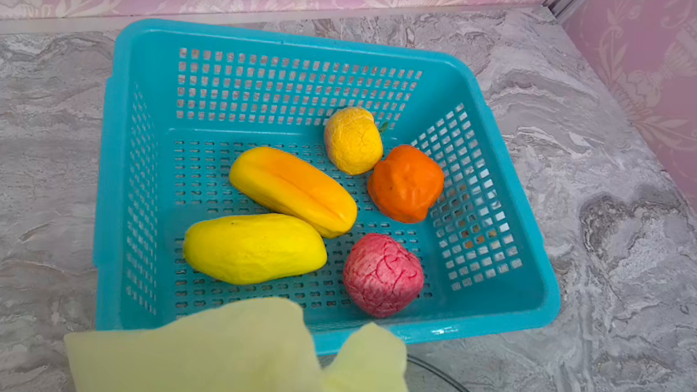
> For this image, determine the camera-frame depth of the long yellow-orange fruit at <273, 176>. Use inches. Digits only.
15.3
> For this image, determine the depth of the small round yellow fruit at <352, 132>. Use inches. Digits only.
16.6
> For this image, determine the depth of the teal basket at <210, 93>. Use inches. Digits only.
16.3
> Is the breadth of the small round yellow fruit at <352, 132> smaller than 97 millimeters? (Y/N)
Y
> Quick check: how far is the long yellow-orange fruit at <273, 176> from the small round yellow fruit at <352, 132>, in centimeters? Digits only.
9.4
